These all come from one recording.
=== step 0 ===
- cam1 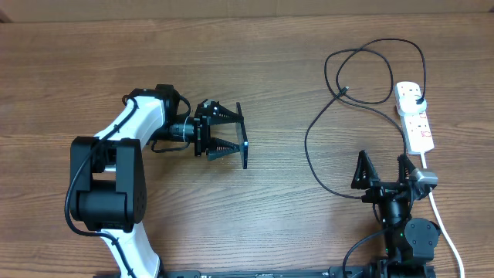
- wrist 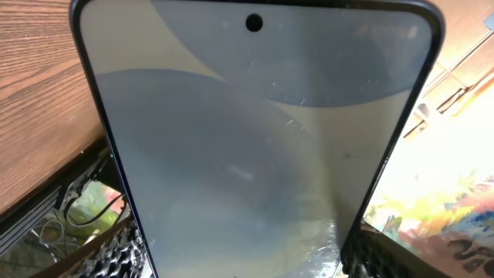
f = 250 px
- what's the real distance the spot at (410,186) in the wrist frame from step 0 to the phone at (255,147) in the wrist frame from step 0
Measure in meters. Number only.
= 1.279
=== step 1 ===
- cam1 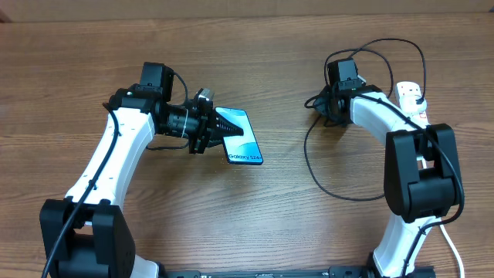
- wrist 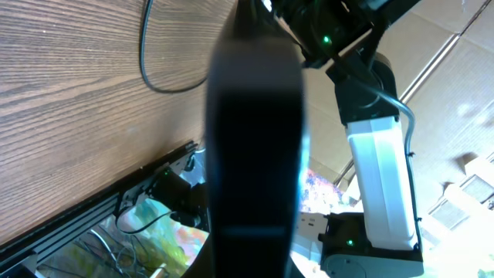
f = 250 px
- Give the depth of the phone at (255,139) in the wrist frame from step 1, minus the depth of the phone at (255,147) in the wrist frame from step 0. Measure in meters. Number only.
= -0.024
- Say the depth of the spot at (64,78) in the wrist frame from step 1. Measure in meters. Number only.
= 0.235
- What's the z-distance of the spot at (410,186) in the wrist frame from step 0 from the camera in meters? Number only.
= 1.105
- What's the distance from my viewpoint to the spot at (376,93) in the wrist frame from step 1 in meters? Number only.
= 0.246
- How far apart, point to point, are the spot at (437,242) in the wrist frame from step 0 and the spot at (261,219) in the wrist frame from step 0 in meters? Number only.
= 1.511
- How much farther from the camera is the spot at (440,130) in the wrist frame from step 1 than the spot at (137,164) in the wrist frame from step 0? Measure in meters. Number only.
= 0.722
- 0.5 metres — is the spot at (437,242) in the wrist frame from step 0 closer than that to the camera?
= nope
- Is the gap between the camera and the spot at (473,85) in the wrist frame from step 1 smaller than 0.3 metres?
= nope
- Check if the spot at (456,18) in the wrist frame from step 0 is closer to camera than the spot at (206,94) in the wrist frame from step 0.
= nope
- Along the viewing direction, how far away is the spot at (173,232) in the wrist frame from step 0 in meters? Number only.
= 0.089
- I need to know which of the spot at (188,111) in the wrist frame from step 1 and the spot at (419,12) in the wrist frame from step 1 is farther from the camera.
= spot at (419,12) in the wrist frame from step 1
